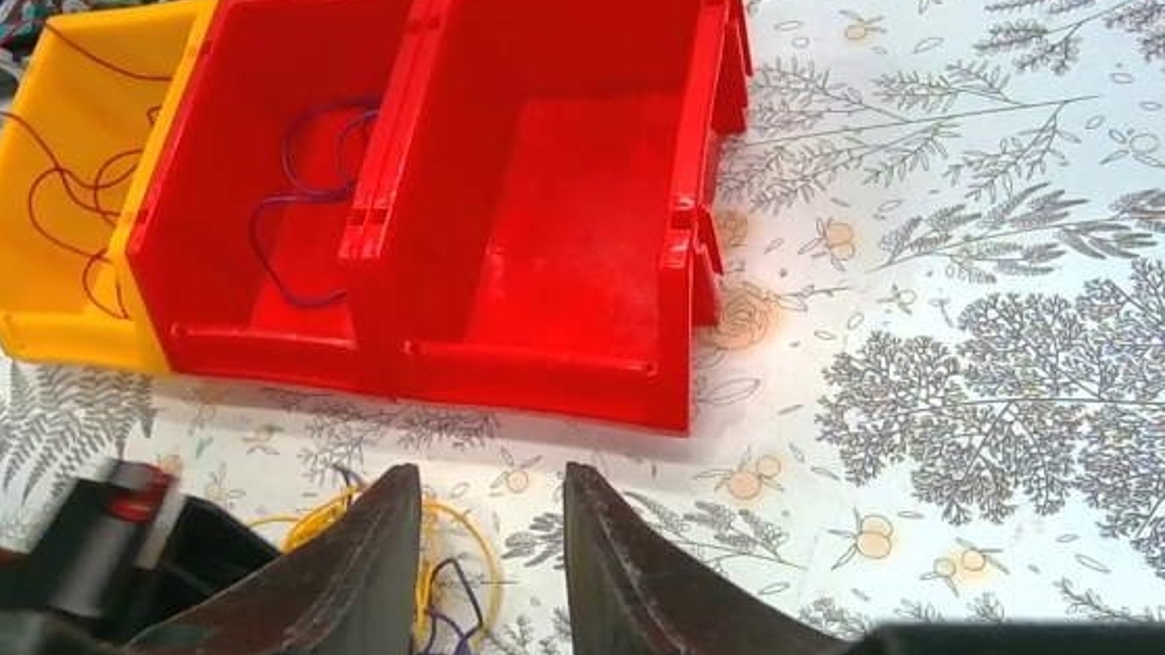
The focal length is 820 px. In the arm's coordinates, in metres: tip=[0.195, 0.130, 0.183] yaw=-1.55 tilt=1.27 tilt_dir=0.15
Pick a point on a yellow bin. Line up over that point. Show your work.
Yellow bin: at (40, 240)
Where the gripper would land: (670, 596)
Offset right in the picture ≈ -0.307 m
Offset up in the picture ≈ 0.187 m
Picture right, in the arm's axes = (cos(yaw), sin(yaw)) = (cos(-1.55), sin(-1.55)) = (0.021, -1.000)
Picture up, in the arm's axes = (-sin(yaw), cos(yaw)) = (1.000, 0.021)
Move = offset right × picture right + offset up × picture up = -0.307 × (0.021, -1.000) + 0.187 × (1.000, 0.021) = (0.181, 0.311) m
Target = tip + move = (0.195, 0.130) + (0.181, 0.311) = (0.376, 0.441) m
Length of the move = √(0.181² + 0.311²) = 0.360 m
Already lined up (within 0.02 m)? 0.360 ≥ 0.02, so no
